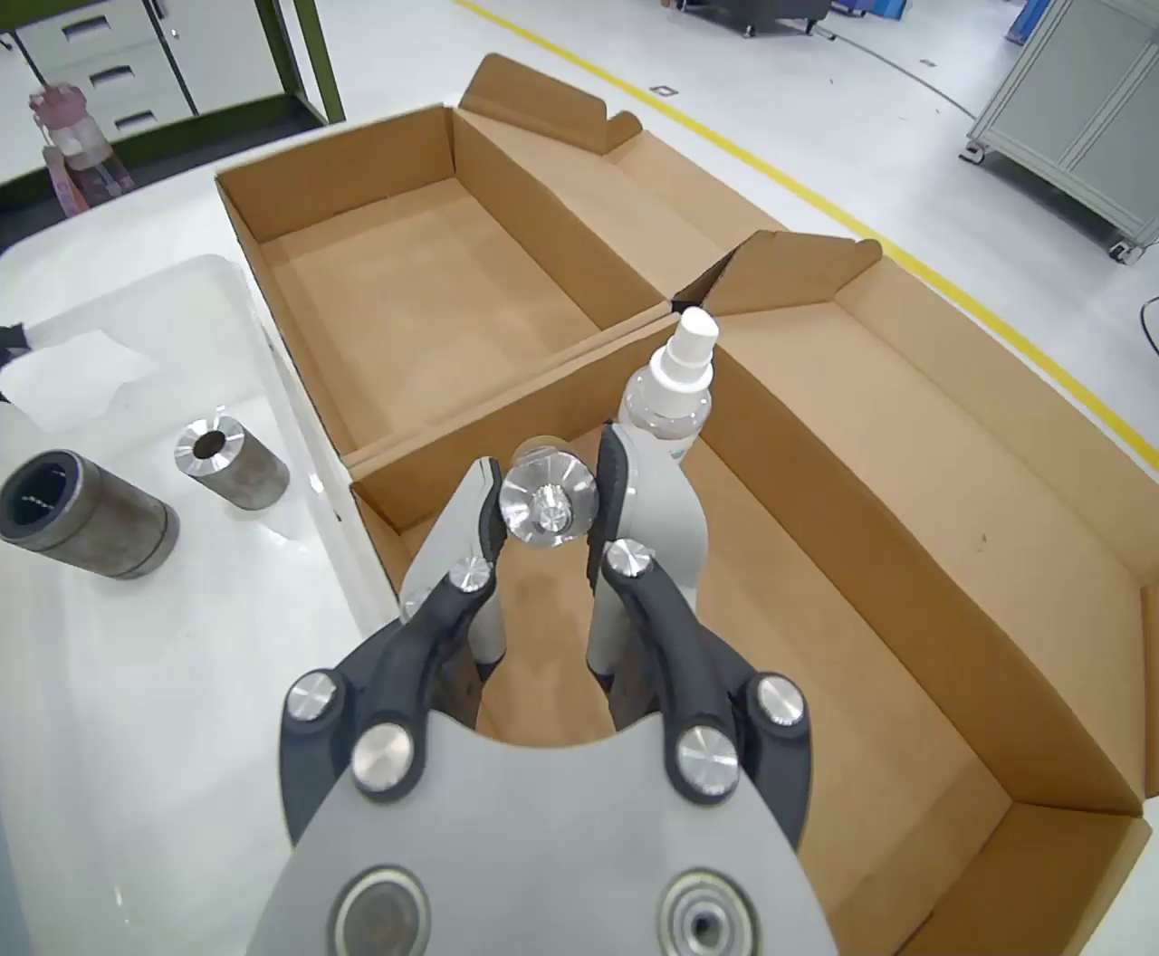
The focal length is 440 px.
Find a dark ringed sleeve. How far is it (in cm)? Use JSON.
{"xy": [88, 512], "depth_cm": 20.5}
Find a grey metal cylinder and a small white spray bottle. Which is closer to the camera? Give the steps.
Grey metal cylinder: pixel (233, 457), depth: about 23.2 cm
Small white spray bottle: pixel (670, 392), depth: about 17.7 cm
Comparison: 17.7 < 23.2
Closer: small white spray bottle
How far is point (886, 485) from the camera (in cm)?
21.5
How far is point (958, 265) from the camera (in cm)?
146.1
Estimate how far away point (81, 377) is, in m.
0.238
